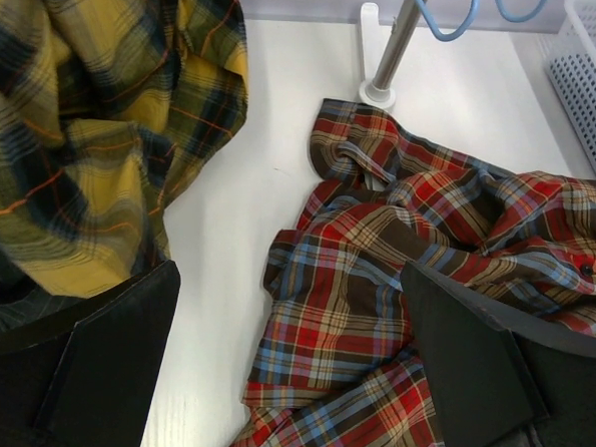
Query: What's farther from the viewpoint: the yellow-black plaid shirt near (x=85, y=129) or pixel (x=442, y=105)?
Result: Pixel (x=442, y=105)
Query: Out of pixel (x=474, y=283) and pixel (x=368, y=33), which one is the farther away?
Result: Pixel (x=368, y=33)
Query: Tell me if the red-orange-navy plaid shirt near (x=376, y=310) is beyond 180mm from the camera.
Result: Yes
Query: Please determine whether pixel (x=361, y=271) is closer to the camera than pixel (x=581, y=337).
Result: No
